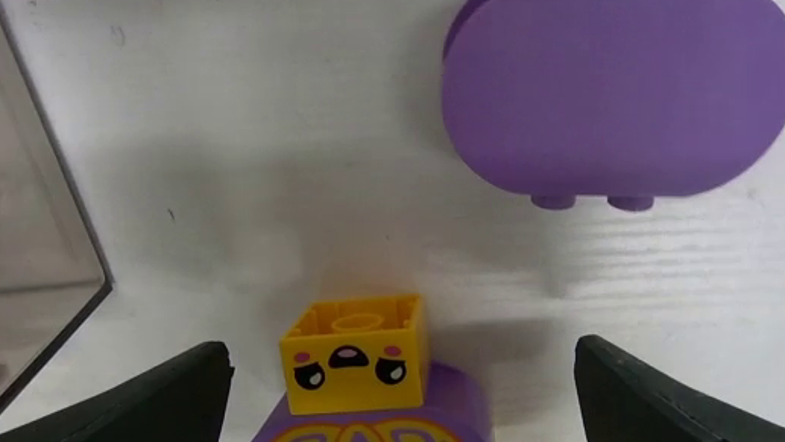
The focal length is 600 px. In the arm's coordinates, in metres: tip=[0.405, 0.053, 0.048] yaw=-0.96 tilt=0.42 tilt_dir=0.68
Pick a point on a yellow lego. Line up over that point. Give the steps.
Yellow lego: at (356, 353)
Going straight down, the gripper lands at: (401, 350)
Offset right in the image ≈ -0.010 m
Offset up in the image ≈ 0.007 m
Image right, in the arm's axes = (cos(yaw), sin(yaw)) = (cos(-0.96), sin(-0.96)) = (0.574, -0.819)
Image up, in the arm's axes = (-sin(yaw), cos(yaw)) = (0.819, 0.574)
Move = offset right × image right + offset up × image up = -0.010 × (0.574, -0.819) + 0.007 × (0.819, 0.574) = (0.000, 0.012) m
New position = tip + move = (0.405, 0.053) + (0.000, 0.012) = (0.405, 0.065) m
Length of the move = √(0.000² + 0.012²) = 0.012 m
Already lined up (within 0.02 m)? 0.012 < 0.02, so yes
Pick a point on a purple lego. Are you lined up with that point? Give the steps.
Purple lego: at (629, 87)
Going straight down, the gripper lands at: (401, 350)
Offset right in the image ≈ 0.042 m
Offset up in the image ≈ 0.066 m
Image right, in the arm's axes = (cos(yaw), sin(yaw)) = (cos(-0.96), sin(-0.96)) = (0.574, -0.819)
Image up, in the arm's axes = (-sin(yaw), cos(yaw)) = (0.819, 0.574)
Move = offset right × image right + offset up × image up = 0.042 × (0.574, -0.819) + 0.066 × (0.819, 0.574) = (0.078, 0.003) m
New position = tip + move = (0.405, 0.053) + (0.078, 0.003) = (0.483, 0.056) m
Length of the move = √(0.078² + 0.003²) = 0.078 m
Lined up (within 0.02 m)? 0.078 ≥ 0.02, so no
